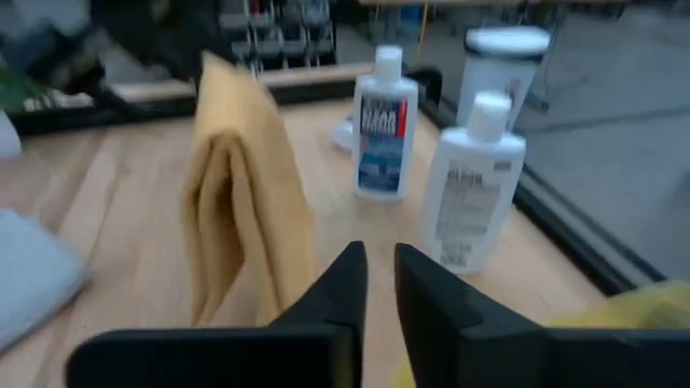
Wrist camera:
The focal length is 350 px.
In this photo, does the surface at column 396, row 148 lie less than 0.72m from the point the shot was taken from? yep
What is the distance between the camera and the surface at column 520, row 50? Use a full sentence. By my estimate, the surface at column 520, row 50 is 1.86m from the camera.
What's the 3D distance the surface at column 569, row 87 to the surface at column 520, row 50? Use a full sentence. In the real scene, the surface at column 569, row 87 and the surface at column 520, row 50 are separated by 1.45m, point to point.
